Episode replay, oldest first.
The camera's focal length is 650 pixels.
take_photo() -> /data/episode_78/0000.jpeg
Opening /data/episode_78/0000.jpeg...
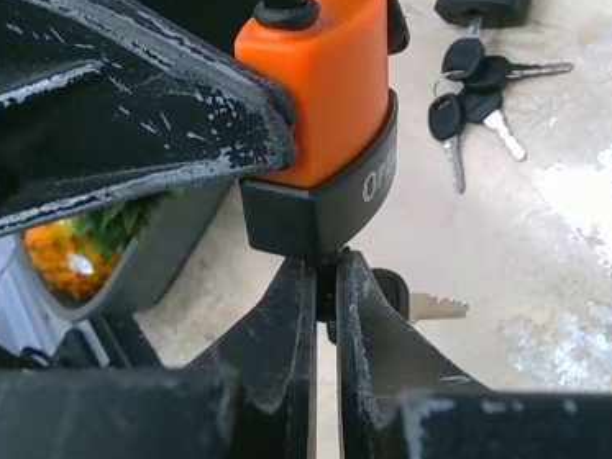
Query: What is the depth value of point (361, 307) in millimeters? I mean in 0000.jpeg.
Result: about 105 millimeters
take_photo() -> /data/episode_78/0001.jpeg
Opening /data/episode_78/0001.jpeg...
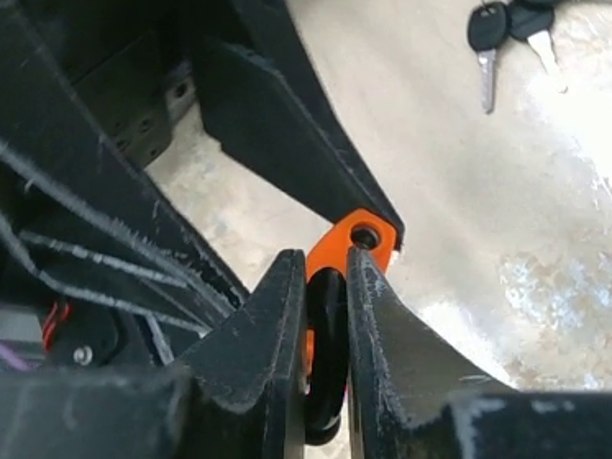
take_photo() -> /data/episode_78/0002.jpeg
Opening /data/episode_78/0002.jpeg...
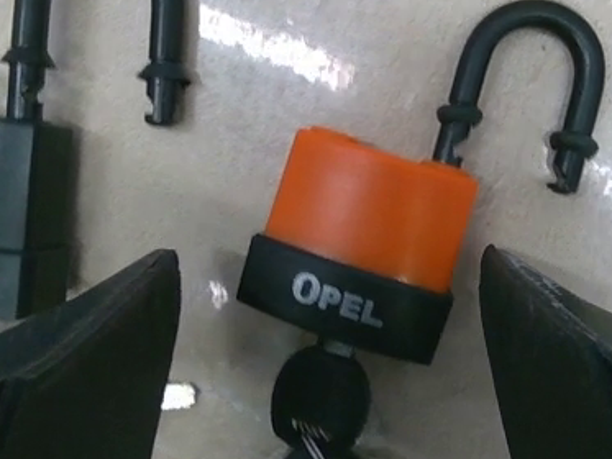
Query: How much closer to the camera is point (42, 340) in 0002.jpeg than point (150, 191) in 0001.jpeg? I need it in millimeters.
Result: 52 millimeters
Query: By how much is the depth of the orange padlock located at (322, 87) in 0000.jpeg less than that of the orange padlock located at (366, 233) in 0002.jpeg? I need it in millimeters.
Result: 33 millimeters
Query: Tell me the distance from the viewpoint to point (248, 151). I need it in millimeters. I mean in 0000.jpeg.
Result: about 104 millimeters
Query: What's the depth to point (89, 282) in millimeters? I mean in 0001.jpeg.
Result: about 181 millimeters
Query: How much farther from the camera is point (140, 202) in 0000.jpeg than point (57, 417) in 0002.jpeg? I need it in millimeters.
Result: 365 millimeters
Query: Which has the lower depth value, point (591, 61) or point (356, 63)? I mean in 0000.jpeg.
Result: point (356, 63)
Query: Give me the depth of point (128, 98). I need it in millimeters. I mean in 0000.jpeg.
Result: about 110 millimeters
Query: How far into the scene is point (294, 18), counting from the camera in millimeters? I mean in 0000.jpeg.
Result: about 97 millimeters
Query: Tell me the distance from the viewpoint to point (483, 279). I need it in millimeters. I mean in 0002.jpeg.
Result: about 145 millimeters
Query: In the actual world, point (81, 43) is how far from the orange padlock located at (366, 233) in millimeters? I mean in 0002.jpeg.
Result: about 94 millimeters
